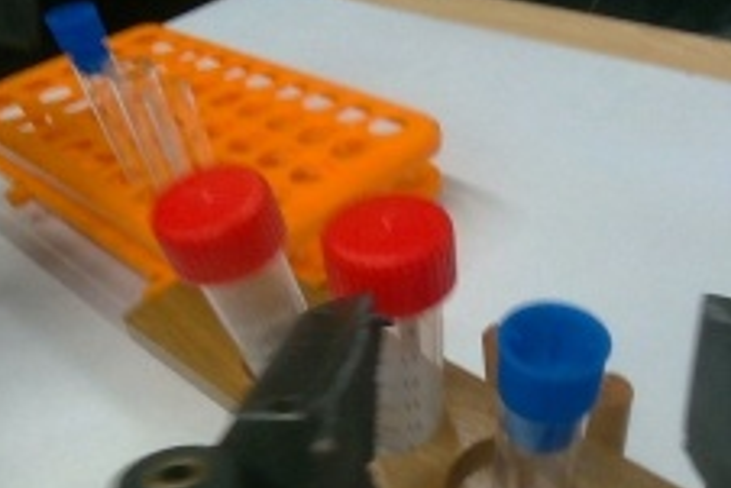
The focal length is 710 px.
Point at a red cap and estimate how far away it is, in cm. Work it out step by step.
Location: (386, 240)
Edges: (325, 256), (454, 256)
Size in pixels = 454 − 325 = 129 px
Actual size ≈ 1.9 cm
Distance = focal length × actual size ÷ size in pixels = 710 × 1.9 ÷ 129 = 10.5 cm
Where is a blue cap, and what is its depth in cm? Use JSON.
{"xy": [72, 17], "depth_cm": 23.3}
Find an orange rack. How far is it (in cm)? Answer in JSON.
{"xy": [338, 147], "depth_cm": 29.9}
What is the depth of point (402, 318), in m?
0.109
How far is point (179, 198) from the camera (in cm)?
11.8
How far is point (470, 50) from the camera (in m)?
0.469
